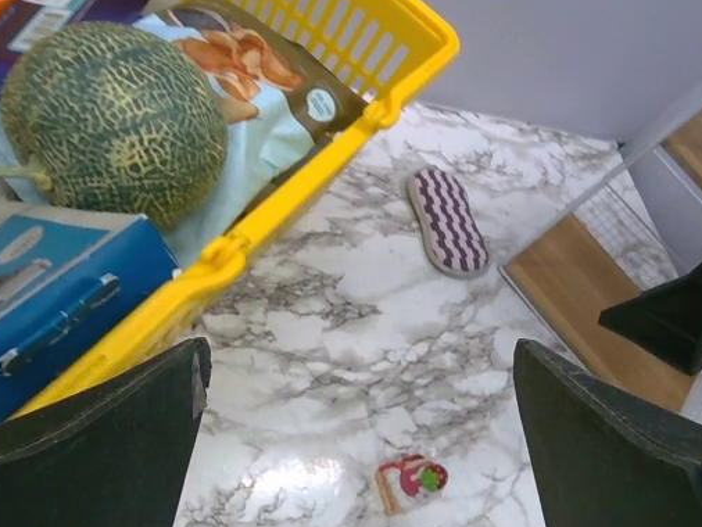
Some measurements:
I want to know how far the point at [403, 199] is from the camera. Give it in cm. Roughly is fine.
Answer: ~68 cm
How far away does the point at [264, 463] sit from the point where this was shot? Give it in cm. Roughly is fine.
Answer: ~46 cm
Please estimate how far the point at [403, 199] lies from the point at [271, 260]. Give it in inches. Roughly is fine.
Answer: ~8 in
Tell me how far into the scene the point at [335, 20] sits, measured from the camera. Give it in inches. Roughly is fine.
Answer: ~19 in
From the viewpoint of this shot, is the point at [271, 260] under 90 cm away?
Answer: Yes
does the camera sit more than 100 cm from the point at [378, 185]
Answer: No
